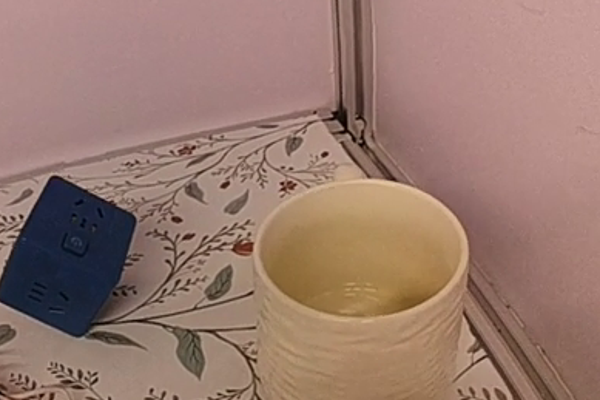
<question>What's the distance from my viewpoint to the blue cube? It may not be in the frame, in which case answer unknown.</question>
<answer>About 0.26 meters.</answer>
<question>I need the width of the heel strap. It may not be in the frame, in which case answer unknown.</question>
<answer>unknown</answer>
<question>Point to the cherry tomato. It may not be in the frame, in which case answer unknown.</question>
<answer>unknown</answer>
